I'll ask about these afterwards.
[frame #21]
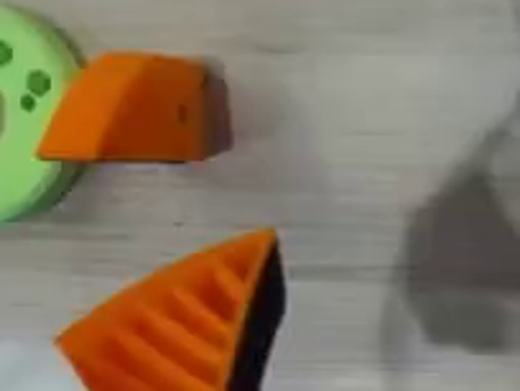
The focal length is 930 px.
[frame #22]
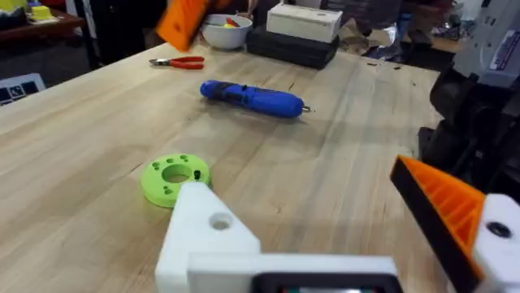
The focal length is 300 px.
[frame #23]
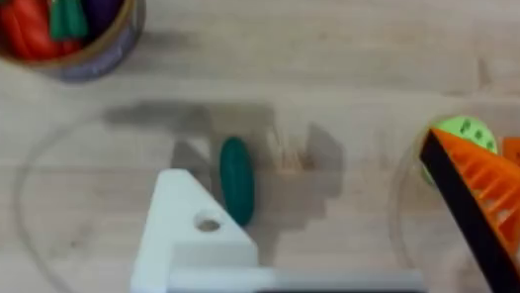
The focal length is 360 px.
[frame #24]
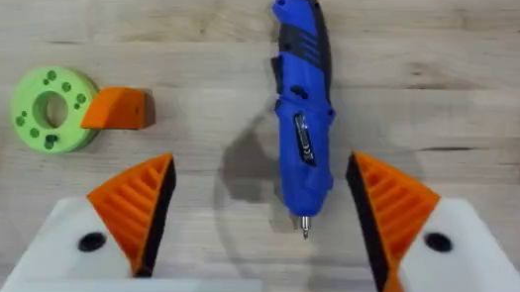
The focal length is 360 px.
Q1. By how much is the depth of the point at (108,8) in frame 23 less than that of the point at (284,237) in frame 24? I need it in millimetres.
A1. 59mm

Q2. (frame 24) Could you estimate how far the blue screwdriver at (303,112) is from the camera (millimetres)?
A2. 323mm

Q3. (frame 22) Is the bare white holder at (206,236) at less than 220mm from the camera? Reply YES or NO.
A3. YES

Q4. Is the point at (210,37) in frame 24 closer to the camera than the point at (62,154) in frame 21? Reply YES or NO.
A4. NO

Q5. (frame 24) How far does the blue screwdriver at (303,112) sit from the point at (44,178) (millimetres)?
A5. 283mm

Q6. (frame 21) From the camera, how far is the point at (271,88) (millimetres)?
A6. 383mm

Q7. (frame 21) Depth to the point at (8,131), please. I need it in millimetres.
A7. 394mm

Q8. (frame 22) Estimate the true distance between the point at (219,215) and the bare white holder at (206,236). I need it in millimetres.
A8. 15mm

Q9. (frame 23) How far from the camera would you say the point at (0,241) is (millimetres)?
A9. 338mm

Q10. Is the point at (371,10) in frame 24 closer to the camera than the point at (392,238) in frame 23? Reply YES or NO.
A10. YES

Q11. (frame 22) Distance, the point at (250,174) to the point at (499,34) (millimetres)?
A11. 337mm

